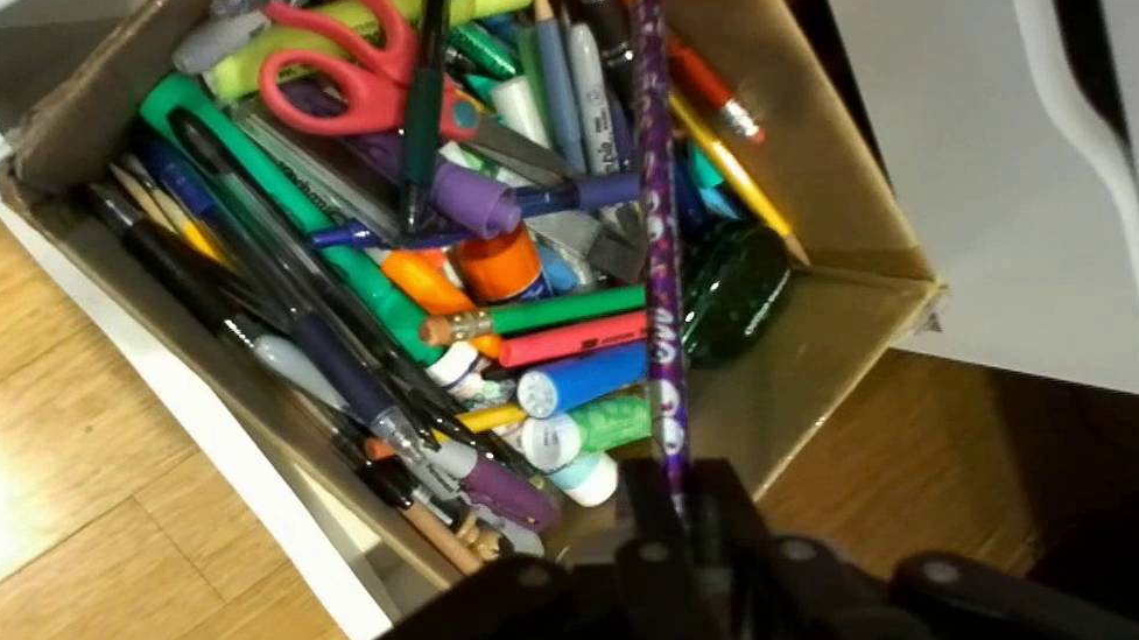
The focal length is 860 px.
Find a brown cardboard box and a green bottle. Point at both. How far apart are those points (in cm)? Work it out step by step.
Brown cardboard box: pixel (763, 401), depth ≈ 33.5 cm
Green bottle: pixel (736, 275), depth ≈ 33.5 cm
Offset across the image ≈ 5.0 cm
Depth offset = 33.5 - 33.5 = 0.0 cm
Straight-line distance = √(offset across the image² + depth offset²) = √(5.0² + 0.0²) = 5.0 cm
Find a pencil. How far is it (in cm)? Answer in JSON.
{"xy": [700, 133], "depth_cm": 32.3}
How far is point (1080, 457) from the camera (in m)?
1.26
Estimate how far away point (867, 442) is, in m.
1.09
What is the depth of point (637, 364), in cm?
32.9
